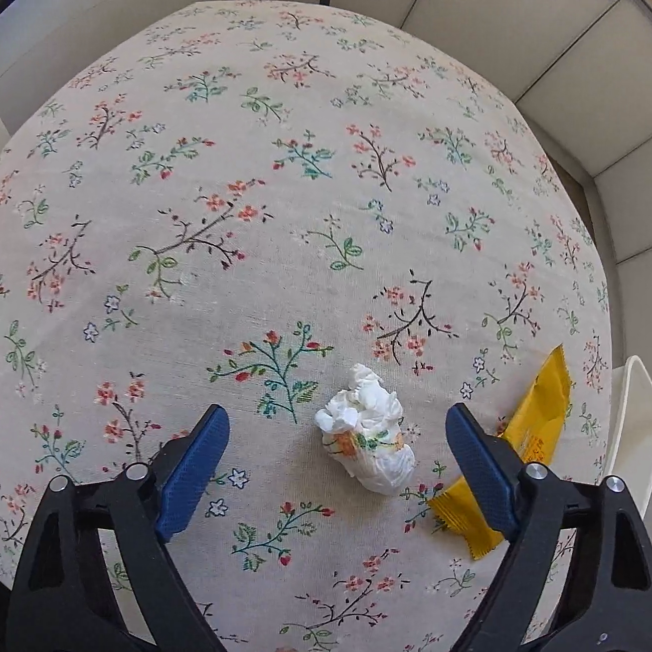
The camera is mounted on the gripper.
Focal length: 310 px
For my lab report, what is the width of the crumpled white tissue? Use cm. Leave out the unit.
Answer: 3.6
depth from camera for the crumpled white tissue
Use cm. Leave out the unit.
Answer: 11.7
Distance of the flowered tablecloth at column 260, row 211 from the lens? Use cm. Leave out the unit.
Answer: 15.3
